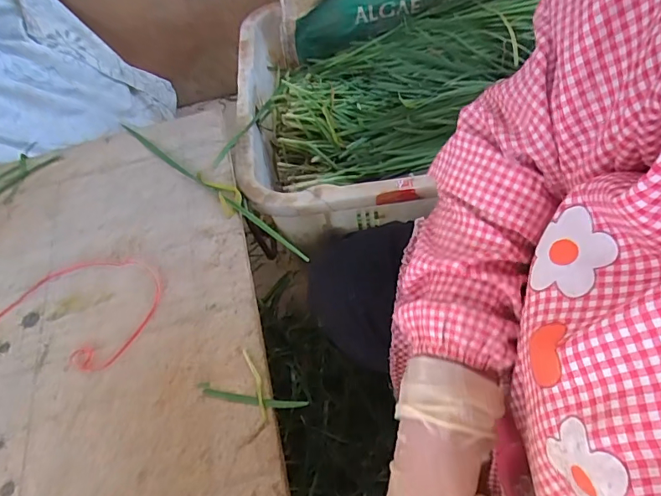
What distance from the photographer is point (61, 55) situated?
1024 mm

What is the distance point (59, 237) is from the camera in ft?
1.795

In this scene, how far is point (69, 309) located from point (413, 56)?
590 mm

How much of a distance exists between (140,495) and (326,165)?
17.84 inches

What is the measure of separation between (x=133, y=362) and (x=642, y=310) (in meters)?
0.408

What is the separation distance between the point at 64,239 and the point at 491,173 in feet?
1.539

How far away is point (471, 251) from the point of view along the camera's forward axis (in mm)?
291

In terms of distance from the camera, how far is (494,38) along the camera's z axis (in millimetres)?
726

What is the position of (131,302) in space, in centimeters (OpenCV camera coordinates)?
(-19.5, 5.3, 48.1)

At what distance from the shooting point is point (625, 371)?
179mm

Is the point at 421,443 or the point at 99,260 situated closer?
the point at 421,443

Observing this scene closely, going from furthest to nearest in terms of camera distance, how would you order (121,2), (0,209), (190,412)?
(121,2) > (0,209) > (190,412)

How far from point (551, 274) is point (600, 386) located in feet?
0.215

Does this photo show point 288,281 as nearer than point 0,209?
No

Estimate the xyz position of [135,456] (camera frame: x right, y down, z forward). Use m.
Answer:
(-0.157, 0.169, 0.394)

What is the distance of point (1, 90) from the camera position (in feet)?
2.910

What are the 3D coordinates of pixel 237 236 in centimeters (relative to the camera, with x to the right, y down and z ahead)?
(-9.7, -1.2, 50.5)

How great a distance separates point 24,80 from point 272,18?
1.640ft

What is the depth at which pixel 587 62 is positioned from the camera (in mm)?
224

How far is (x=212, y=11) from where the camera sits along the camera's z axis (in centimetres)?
113.0

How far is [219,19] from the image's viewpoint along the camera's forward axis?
1.148 m

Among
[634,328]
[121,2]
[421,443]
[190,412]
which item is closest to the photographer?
[634,328]

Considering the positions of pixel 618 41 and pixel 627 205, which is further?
pixel 618 41
